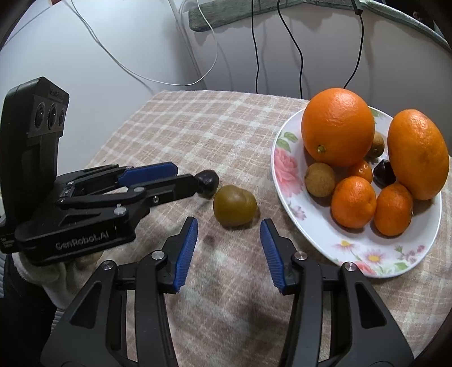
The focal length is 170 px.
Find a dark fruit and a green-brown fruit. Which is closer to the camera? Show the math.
Dark fruit: at (208, 179), depth: about 15.6 cm
Green-brown fruit: at (234, 204), depth: about 12.6 cm
Comparison: 12.6 < 15.6
Closer: green-brown fruit
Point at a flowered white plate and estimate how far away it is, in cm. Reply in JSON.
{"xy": [344, 245], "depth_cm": 8.6}
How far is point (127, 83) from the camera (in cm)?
31.5
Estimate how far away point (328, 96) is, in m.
0.107
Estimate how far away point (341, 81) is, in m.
0.288
